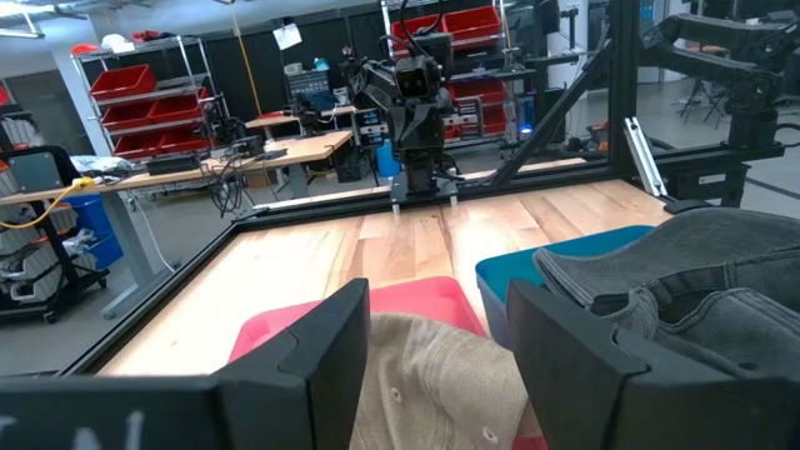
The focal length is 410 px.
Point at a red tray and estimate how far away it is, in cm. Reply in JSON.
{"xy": [126, 81], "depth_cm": 495.2}
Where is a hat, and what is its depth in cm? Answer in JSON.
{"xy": [443, 400], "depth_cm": 20.5}
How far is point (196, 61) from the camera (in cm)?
496.6
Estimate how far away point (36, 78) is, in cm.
447.5
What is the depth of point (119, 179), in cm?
251.1
